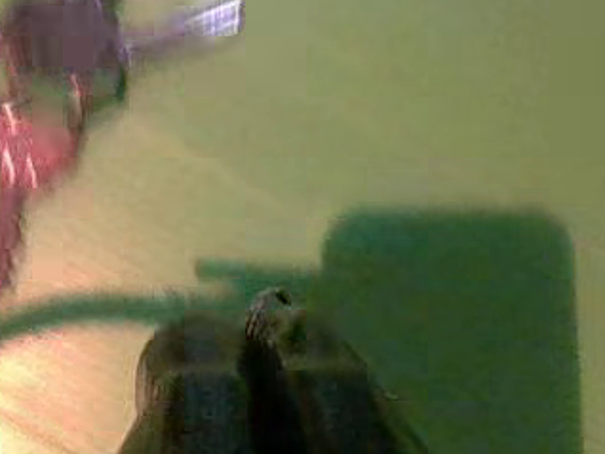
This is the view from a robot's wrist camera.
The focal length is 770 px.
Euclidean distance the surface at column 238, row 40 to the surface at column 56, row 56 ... 35 millimetres
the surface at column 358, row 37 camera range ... 154 millimetres
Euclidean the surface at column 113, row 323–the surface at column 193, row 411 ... 69 millimetres
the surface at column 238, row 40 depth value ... 150 millimetres
